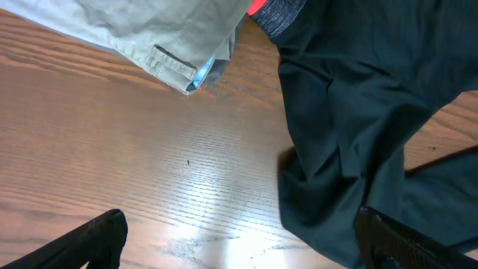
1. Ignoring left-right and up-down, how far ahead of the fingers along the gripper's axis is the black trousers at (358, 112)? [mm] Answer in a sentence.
Ignoring sideways offset, the black trousers at (358, 112) is ahead of the fingertips along the gripper's axis by 213 mm.
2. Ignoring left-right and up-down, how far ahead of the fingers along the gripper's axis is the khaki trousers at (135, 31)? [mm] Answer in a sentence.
Ignoring sideways offset, the khaki trousers at (135, 31) is ahead of the fingertips along the gripper's axis by 181 mm.
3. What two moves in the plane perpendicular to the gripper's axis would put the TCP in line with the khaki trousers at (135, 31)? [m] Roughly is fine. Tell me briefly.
Move 0.10 m left and 0.06 m up.
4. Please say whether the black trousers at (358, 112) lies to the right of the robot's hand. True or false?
True.
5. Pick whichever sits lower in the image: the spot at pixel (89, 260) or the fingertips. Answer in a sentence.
In the image, the spot at pixel (89, 260) appears lower than the fingertips.
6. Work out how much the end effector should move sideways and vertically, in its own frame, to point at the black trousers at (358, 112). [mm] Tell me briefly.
Shift 148 mm right and 35 mm down.
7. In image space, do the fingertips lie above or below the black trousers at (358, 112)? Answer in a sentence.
The fingertips appear below the black trousers at (358, 112) in the photo.
